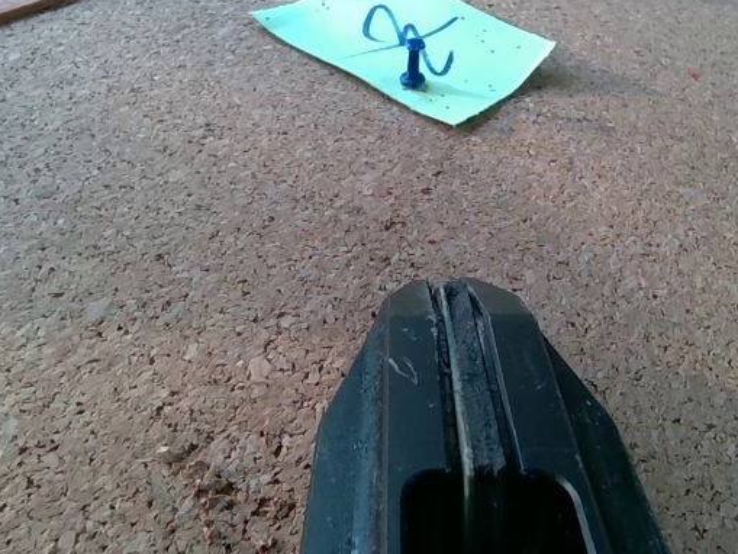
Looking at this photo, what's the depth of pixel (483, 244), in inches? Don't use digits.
Five inches.
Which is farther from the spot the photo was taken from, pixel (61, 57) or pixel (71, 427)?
Pixel (61, 57).
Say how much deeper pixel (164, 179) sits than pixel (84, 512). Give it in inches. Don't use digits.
Two inches.
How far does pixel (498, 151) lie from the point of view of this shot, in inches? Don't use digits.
Six inches.
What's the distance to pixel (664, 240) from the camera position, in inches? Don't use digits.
Five inches.
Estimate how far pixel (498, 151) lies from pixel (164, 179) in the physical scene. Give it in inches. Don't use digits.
Three inches.
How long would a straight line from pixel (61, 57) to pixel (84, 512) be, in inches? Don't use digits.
Five inches.
